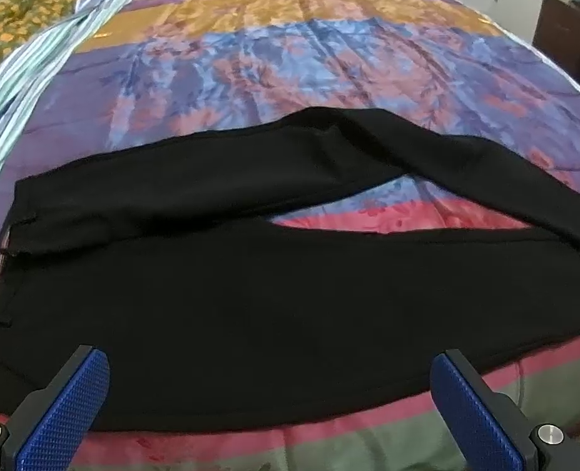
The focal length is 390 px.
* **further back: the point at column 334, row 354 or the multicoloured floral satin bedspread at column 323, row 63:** The multicoloured floral satin bedspread at column 323, row 63
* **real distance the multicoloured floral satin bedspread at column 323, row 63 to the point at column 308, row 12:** 36.7 cm
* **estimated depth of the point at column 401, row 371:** 29.5 cm
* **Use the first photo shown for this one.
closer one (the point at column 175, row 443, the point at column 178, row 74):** The point at column 175, row 443
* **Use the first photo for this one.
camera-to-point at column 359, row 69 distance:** 69.1 cm
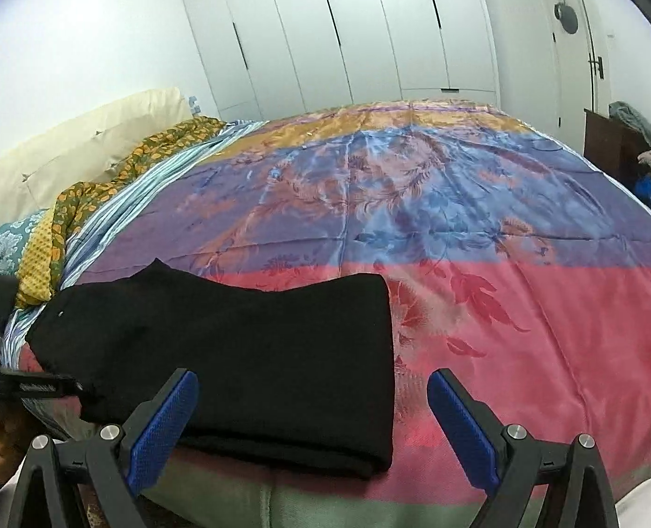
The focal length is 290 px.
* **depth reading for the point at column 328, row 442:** 14.0 cm
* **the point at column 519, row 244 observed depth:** 29.4 cm
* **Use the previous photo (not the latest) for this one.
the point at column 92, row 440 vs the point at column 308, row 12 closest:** The point at column 92, row 440
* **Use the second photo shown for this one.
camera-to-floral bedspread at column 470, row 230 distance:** 33.8 cm
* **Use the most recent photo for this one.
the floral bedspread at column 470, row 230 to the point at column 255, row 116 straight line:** 239.5 cm
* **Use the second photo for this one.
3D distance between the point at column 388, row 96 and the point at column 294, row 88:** 74.3 cm
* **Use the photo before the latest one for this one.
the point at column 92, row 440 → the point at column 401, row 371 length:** 26.4 cm
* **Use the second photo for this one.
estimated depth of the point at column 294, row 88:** 202.0 cm
